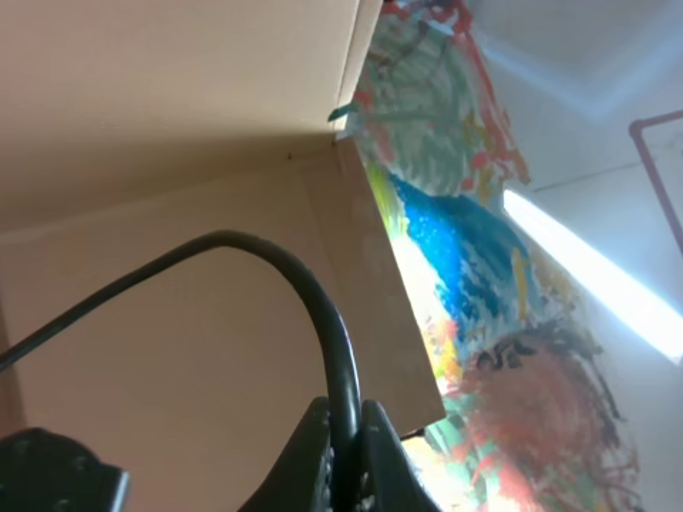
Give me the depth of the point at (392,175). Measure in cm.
About 250.3 cm
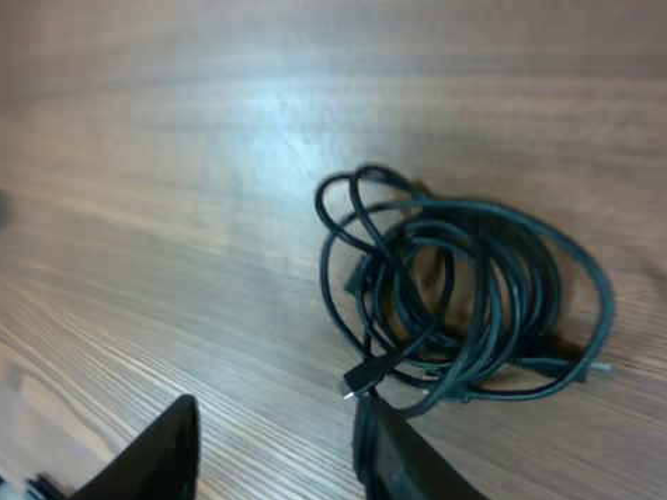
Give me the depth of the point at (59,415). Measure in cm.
About 52.1 cm
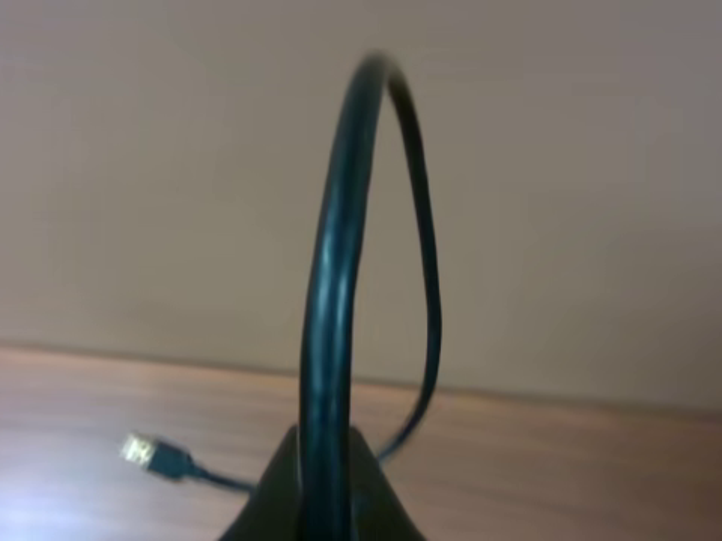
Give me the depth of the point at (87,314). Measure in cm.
About 49.6 cm
